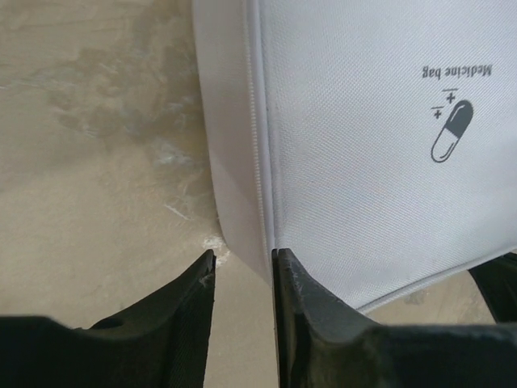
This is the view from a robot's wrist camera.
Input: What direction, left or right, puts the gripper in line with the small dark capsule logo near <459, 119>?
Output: right
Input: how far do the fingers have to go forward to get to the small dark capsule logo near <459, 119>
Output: approx. 9.4 cm
